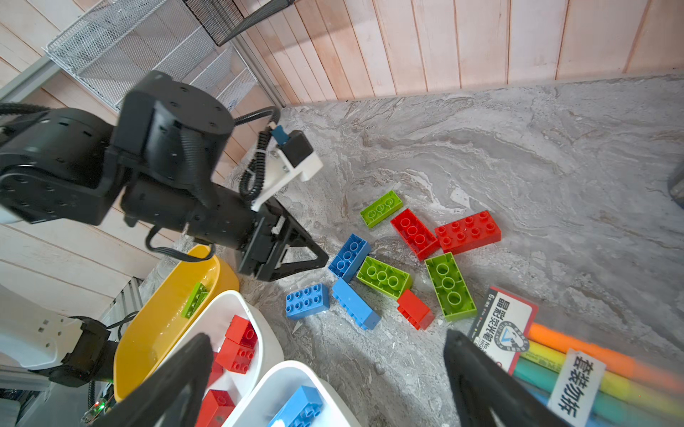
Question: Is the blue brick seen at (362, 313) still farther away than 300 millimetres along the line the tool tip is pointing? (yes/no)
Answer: No.

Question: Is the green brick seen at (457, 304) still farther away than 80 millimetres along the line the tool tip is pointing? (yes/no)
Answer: Yes.

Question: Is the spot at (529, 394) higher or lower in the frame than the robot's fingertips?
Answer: The spot at (529, 394) is lower in the frame.

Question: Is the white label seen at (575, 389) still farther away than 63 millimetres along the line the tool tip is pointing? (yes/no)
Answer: No.

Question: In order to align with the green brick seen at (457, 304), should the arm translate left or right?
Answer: Looks like right.

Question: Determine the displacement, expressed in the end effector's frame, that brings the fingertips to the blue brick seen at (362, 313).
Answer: Using the gripper's own axes, the move from the fingertips to the blue brick seen at (362, 313) is 4.6 centimetres to the right, 14.7 centimetres down and 14.1 centimetres forward.

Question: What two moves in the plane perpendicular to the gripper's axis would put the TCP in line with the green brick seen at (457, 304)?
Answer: Move the gripper 14.0 centimetres to the right and 10.9 centimetres down.

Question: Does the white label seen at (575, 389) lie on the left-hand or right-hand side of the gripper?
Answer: The white label seen at (575, 389)? right.

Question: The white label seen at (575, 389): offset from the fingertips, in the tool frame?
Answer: Using the gripper's own axes, the move from the fingertips to the white label seen at (575, 389) is 19.5 centimetres to the right, 11.2 centimetres down and 4.3 centimetres forward.

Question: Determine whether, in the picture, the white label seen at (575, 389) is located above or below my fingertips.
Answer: In the picture, the white label seen at (575, 389) is below the fingertips.

